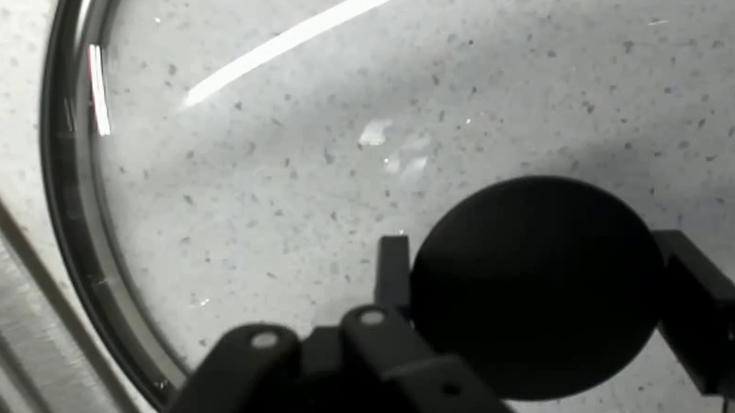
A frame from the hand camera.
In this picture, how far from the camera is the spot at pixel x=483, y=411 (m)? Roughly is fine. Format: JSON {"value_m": 0.09}
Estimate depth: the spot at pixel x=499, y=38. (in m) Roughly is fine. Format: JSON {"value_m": 0.20}
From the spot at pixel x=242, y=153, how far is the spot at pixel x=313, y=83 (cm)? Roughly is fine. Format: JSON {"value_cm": 3}
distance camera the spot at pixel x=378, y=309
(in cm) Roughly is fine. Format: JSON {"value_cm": 13}
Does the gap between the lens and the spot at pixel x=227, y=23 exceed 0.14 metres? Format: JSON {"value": true}
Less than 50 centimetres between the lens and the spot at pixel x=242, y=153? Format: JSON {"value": true}
